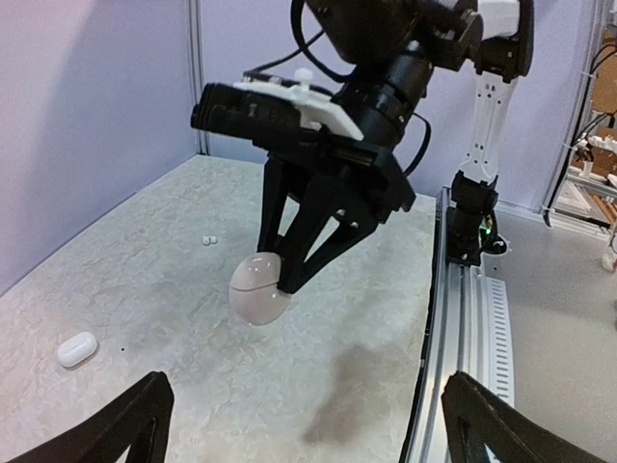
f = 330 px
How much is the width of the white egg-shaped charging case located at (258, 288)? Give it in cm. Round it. 3
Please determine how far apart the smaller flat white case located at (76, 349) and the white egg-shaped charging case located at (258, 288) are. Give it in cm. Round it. 35
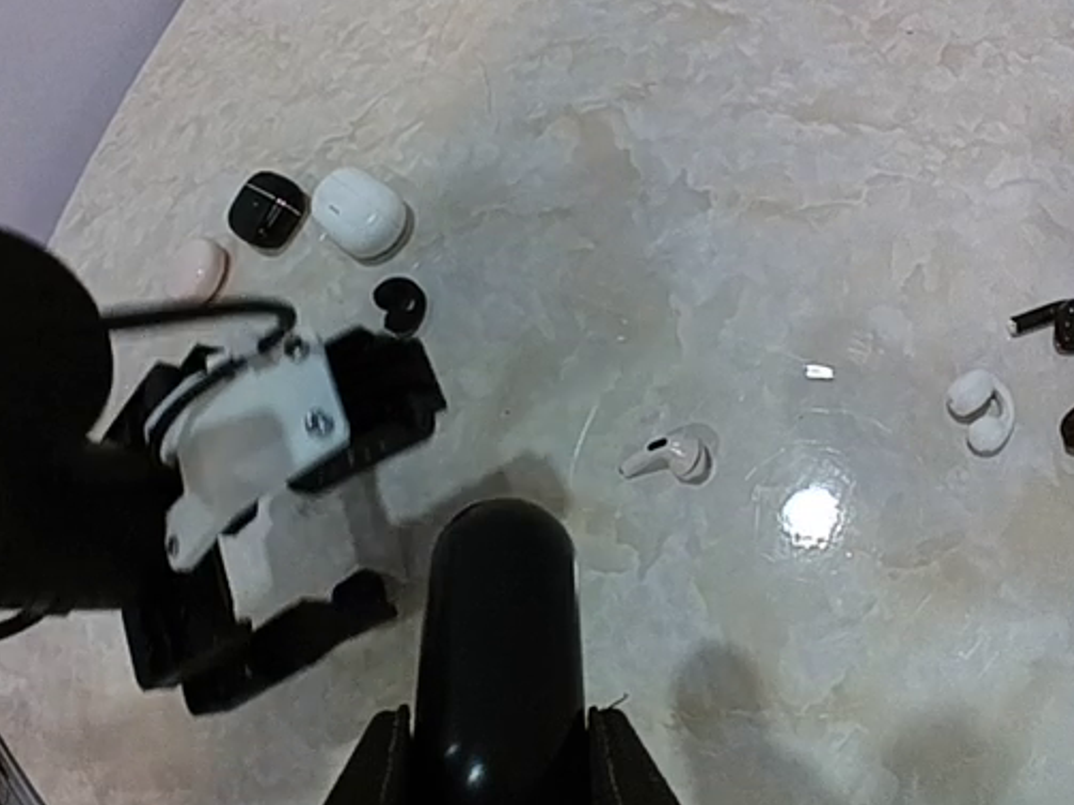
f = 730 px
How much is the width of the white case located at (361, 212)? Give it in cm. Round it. 4
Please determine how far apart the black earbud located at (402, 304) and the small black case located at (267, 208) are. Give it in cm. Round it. 12
